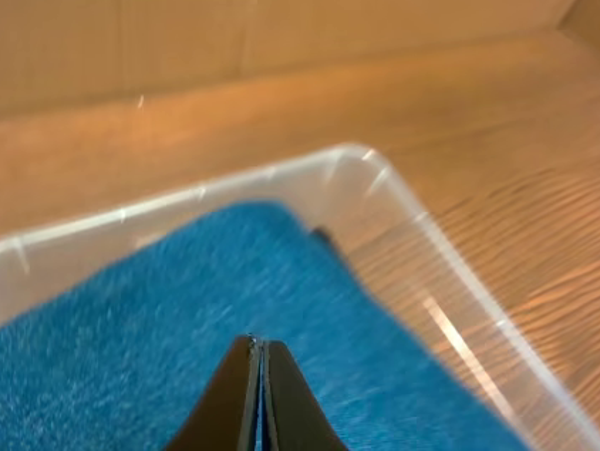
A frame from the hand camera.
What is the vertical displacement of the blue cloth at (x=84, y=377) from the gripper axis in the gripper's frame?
4.0 inches down

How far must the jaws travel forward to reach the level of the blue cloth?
approximately 3.4 inches

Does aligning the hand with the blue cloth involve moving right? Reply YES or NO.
NO

